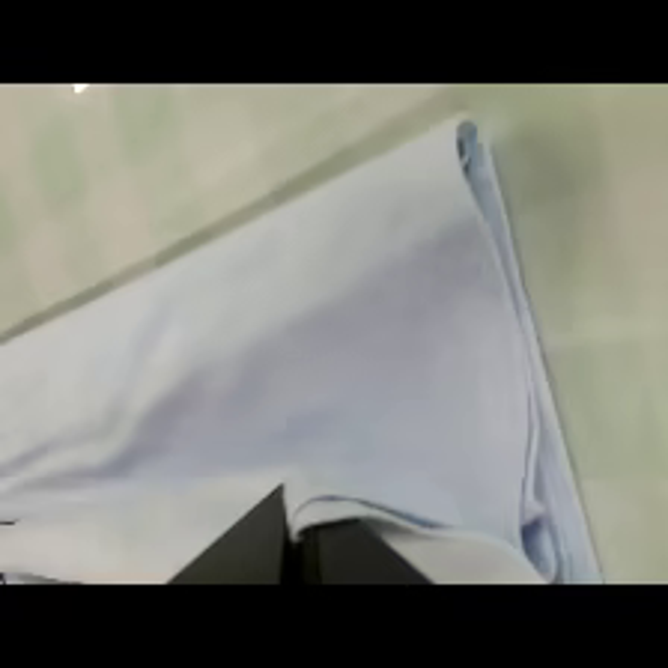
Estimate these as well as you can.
- Need depth of the surface at (571, 302) from the camera.
[A] 0.142 m
[B] 0.205 m
- [B]
- Need depth of the surface at (40, 305) from the camera.
[A] 0.406 m
[B] 0.230 m
- [A]
- Need depth of the surface at (642, 278) from the camera.
[A] 0.295 m
[B] 0.190 m
[C] 0.457 m
[D] 0.709 m
- [B]
- Need depth of the surface at (356, 102) from the camera.
[A] 0.979 m
[B] 0.478 m
[C] 2.002 m
[D] 0.234 m
- [D]
